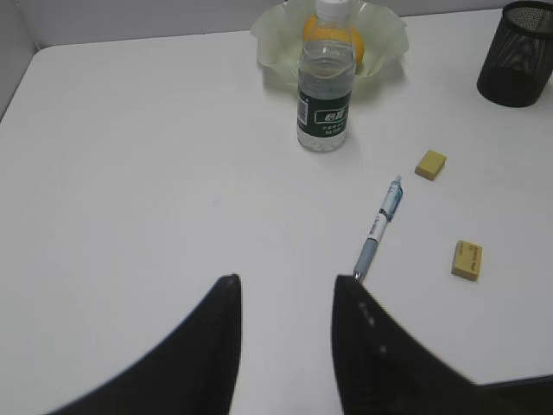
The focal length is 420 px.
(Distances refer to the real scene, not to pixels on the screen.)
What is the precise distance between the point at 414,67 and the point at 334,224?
1.020 ft

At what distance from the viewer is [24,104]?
0.578 meters

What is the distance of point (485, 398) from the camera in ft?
0.213

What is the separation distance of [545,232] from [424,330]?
0.171 m

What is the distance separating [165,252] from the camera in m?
0.415

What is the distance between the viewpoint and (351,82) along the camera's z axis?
0.447m

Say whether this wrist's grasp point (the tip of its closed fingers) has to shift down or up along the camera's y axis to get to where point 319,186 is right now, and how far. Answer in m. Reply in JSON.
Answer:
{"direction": "up", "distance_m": 0.038}

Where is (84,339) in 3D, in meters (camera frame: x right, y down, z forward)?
(-0.161, 0.124, 0.360)

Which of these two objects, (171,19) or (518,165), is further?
(171,19)

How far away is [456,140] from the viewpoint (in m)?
0.508

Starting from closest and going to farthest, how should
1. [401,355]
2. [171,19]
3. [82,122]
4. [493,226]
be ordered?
[401,355]
[493,226]
[82,122]
[171,19]

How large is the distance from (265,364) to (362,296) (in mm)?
267

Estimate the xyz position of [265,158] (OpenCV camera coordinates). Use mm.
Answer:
(-13, -39, 497)

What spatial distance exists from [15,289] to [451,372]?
42.2 cm

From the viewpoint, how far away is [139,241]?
42.5 cm

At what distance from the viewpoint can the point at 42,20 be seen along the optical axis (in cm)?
64.5

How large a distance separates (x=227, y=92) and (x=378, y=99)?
0.669 feet

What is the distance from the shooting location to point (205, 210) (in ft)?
1.469

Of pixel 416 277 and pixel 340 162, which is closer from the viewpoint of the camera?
pixel 416 277

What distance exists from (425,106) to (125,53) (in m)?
0.448

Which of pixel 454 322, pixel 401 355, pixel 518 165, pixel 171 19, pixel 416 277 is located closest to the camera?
pixel 401 355

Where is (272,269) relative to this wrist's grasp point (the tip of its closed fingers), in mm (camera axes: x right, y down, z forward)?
(-6, 41, 278)

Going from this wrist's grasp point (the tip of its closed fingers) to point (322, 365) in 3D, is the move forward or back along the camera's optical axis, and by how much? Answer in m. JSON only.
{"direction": "forward", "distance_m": 0.220}

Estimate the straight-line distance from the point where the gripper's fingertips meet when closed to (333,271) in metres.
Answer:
0.283

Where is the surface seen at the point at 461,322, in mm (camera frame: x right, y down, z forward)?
(156, 110, 361)

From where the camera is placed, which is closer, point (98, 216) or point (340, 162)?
point (98, 216)

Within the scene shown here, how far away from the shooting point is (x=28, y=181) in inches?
19.03
